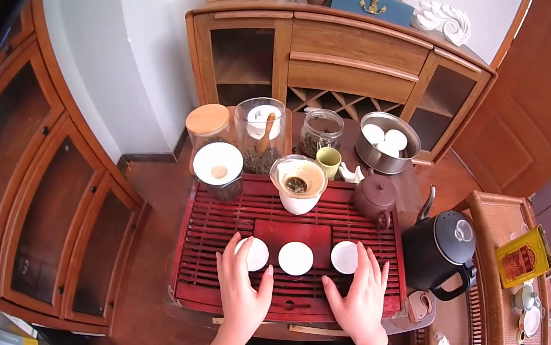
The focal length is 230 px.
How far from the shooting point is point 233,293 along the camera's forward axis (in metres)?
0.283

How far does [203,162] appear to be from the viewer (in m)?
0.383

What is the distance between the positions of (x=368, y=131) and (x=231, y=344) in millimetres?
547

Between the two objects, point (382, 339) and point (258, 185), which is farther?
point (258, 185)

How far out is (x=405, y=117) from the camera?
3.225 ft

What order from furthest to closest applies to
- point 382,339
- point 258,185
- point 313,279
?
point 258,185
point 313,279
point 382,339

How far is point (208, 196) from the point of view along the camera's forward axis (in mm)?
447

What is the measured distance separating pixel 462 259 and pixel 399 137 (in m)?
0.382

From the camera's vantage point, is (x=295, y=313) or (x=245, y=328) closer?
(x=245, y=328)

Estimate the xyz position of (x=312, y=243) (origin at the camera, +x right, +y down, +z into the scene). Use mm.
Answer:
(64, 122, 378)

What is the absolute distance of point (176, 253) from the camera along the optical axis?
37.8 cm

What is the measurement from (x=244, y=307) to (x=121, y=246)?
1.108 meters

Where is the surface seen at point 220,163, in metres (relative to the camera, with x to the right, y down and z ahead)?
(-0.099, -0.018, 0.401)

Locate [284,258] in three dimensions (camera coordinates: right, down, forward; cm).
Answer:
(1.2, 12.9, 32.6)

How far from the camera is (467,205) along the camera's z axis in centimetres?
54.9

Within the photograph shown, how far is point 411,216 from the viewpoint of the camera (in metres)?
0.470

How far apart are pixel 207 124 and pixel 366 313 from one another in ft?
1.524

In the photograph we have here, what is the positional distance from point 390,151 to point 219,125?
401mm

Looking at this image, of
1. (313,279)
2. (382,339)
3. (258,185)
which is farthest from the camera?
(258,185)

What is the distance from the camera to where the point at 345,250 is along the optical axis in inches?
13.20

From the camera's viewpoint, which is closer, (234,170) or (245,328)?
(245,328)

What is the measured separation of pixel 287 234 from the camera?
15.49 inches

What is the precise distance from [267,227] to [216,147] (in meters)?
0.172
